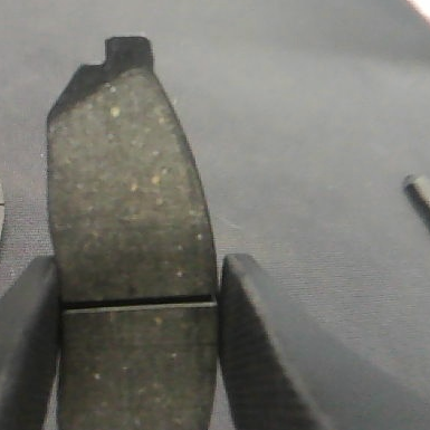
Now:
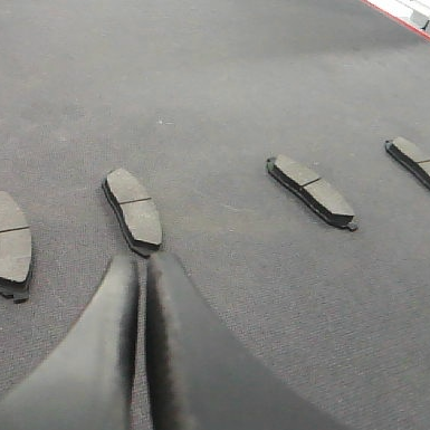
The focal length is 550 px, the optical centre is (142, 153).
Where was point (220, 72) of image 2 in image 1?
[251, 55]
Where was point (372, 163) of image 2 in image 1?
[387, 200]
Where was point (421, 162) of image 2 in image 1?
out of view
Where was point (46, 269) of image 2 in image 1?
[13, 257]
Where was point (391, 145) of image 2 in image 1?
[412, 183]
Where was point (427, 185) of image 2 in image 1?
out of view
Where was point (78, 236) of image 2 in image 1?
hidden
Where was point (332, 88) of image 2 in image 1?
[363, 101]
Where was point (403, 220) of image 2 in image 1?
[405, 274]
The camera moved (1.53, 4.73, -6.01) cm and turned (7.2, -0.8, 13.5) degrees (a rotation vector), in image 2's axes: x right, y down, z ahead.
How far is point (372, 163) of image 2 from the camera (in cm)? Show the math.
Match in image 1: (387, 200)
Lens distortion: small
Without the rotation = (387, 200) rotated by (-7.2, 0.8, -13.5) degrees = (412, 210)
Parallax in y = 210 - 163 = 47 px
Pixels from centre = 210 - 153 = 57 px
Depth = (focal length * move down - pixels from centre * move ahead) / parallax = (550 * 4.73 - 57 * (-6.01)) / 47 = (2601.5 - (-342.57)) / 47 = 2944.07 / 47 = 62.6 cm
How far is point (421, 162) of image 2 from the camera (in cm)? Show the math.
Match in image 1: out of view, so can't triangulate
Estimated depth ~ 62.6 cm
